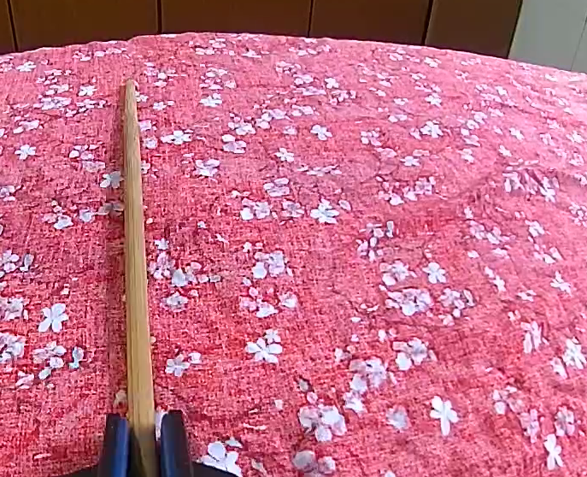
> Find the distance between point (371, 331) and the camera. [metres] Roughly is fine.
around 0.16 metres
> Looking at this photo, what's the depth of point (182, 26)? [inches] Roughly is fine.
around 52 inches
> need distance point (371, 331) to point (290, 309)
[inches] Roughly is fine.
around 1 inch
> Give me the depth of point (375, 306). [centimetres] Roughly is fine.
around 17 centimetres
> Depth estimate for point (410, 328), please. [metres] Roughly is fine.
around 0.16 metres
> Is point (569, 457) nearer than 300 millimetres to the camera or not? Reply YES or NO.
YES
